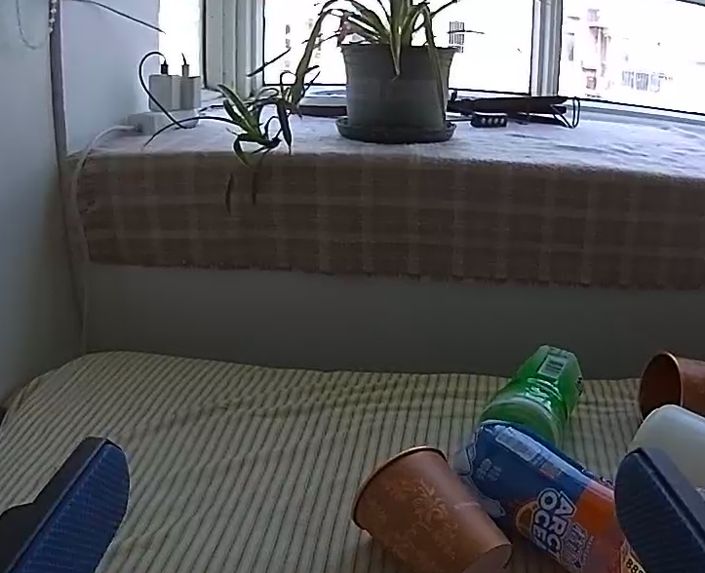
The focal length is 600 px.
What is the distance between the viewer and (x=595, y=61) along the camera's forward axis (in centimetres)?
124.3

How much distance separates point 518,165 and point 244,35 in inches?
34.68

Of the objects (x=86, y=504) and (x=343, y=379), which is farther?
(x=343, y=379)

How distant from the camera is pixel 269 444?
0.465 meters

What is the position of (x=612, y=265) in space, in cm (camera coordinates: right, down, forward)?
(28.4, -2.3, 61.4)

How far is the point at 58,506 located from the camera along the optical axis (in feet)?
0.270

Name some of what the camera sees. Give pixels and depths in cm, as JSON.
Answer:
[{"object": "brown patterned paper cup", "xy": [430, 522], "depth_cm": 31.6}, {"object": "blue-labelled orange drink bottle", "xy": [569, 520], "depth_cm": 31.6}]

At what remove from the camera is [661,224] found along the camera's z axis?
59.3 cm

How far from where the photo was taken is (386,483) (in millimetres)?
341

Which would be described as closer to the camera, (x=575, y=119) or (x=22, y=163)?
(x=22, y=163)

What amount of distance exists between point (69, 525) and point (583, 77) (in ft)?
4.633

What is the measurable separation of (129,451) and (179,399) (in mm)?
86

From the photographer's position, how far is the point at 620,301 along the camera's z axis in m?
0.627

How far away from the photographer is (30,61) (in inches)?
21.54

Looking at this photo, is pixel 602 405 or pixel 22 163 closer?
pixel 602 405

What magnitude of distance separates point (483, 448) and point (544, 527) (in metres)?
0.069

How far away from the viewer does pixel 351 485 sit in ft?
1.383

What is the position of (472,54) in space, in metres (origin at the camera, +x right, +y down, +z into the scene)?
(0.270, -0.528, 1.275)
